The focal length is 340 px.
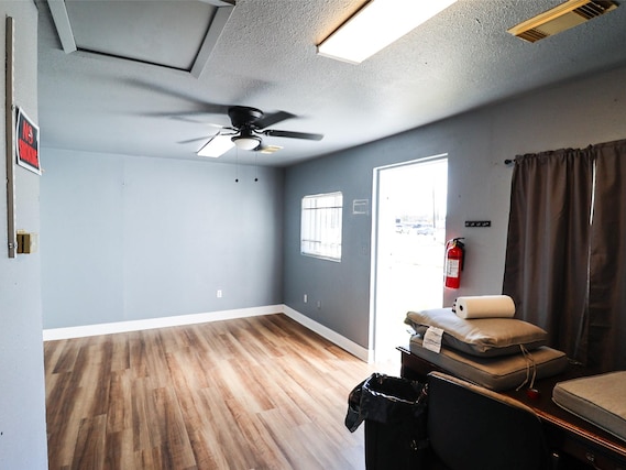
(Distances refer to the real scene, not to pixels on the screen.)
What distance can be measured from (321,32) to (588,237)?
1872mm

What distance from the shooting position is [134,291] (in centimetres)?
478

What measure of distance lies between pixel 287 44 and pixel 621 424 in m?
2.05

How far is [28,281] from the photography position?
1283mm

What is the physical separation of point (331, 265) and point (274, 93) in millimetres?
2710

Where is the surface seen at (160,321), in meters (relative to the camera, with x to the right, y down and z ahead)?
(-2.27, 1.29, 4.96)

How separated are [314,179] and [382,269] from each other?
180cm

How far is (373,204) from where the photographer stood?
12.5 ft

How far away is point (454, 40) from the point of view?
1.63 metres

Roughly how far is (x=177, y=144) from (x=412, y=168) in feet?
8.83

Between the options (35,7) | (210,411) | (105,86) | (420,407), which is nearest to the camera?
(35,7)

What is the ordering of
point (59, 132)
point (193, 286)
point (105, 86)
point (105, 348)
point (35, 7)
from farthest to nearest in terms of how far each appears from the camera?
point (193, 286), point (105, 348), point (59, 132), point (105, 86), point (35, 7)

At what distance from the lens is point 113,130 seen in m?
3.31

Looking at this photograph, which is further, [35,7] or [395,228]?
[395,228]

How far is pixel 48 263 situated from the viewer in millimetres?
4223

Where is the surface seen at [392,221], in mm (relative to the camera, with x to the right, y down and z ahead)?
(905, -152, 3898)

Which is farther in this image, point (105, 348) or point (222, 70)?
point (105, 348)

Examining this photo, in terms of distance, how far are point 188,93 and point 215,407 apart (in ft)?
8.24

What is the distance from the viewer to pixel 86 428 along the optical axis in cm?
251

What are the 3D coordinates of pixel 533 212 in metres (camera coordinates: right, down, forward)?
(1.43, -0.14, 2.24)

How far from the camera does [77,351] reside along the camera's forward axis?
3973 millimetres

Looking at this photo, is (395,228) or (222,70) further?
(395,228)

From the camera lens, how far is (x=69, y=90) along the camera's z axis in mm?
2257
